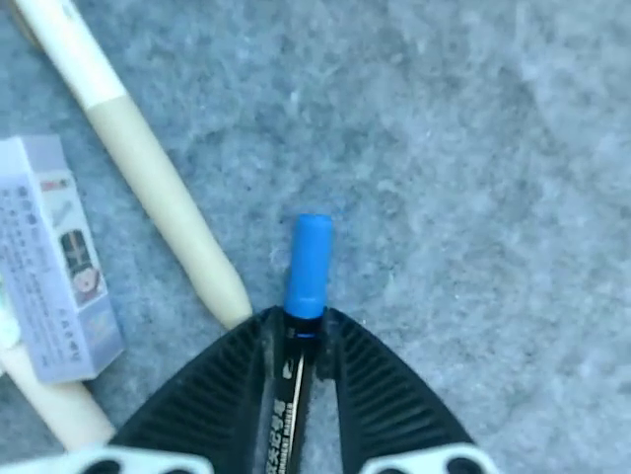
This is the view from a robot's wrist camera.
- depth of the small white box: 10.3 cm
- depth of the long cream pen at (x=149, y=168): 10.3 cm
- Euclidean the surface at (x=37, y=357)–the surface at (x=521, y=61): 13.4 cm
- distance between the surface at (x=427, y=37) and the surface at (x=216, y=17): 4.8 cm
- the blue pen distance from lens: 10.9 cm
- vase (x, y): Vase not found
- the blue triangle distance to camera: Not visible
